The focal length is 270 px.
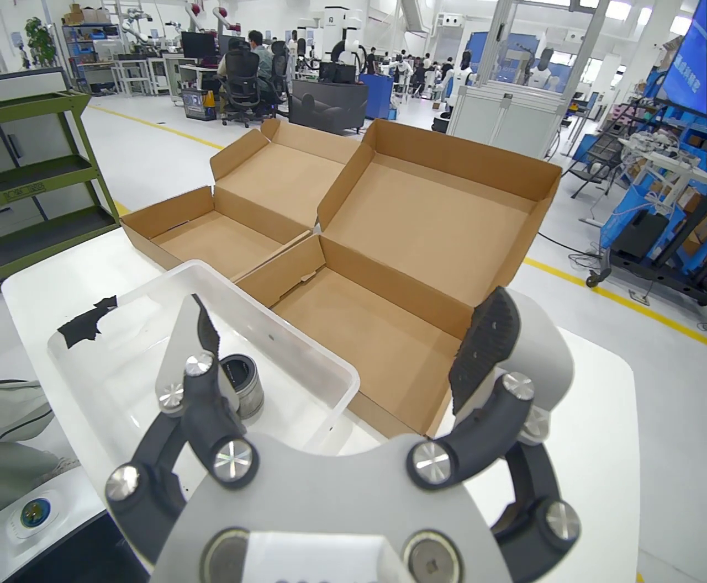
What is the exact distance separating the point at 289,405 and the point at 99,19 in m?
6.61

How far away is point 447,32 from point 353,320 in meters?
6.34

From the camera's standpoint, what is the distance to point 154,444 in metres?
0.07

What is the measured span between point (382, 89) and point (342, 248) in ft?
14.77

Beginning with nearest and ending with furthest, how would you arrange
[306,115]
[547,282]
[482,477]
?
[482,477] → [547,282] → [306,115]

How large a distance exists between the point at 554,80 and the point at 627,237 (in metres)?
1.55

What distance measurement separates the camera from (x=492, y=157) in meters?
0.40

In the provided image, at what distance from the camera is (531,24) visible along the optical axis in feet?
6.48

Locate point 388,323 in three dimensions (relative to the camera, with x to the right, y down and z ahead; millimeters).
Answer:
(68, 73, 437)

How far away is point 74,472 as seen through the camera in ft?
1.46

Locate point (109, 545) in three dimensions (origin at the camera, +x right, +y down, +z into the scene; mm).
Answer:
(-400, 451, 382)

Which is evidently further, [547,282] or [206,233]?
[547,282]

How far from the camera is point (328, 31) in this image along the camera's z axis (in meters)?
2.81

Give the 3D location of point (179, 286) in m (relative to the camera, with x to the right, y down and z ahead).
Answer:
(-0.237, 0.011, 0.370)

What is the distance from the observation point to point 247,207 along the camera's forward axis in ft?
1.94

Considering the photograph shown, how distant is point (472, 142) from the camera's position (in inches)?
15.96

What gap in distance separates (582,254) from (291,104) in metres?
3.58

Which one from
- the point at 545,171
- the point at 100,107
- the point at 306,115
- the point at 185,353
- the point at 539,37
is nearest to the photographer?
the point at 185,353

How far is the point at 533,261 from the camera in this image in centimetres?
172.4

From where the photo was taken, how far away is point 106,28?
12.143 feet

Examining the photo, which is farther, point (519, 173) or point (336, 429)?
point (519, 173)

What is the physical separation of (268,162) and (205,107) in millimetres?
3715

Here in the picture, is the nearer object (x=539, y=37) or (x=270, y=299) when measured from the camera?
(x=270, y=299)
